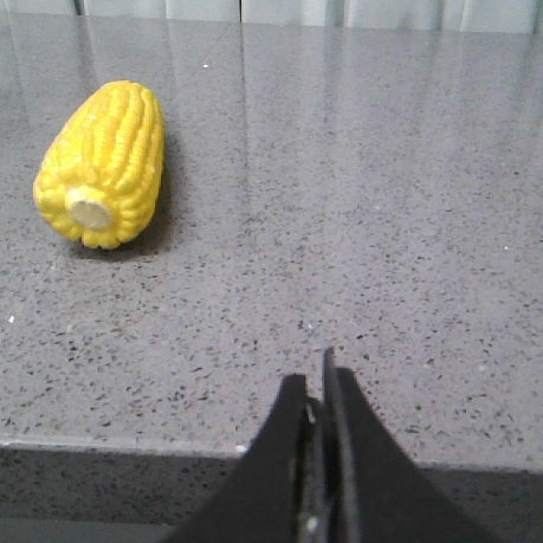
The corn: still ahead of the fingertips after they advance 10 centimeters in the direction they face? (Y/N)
Y
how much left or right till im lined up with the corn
9.2 centimeters to the left
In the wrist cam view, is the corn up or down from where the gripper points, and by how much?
2.0 centimeters up
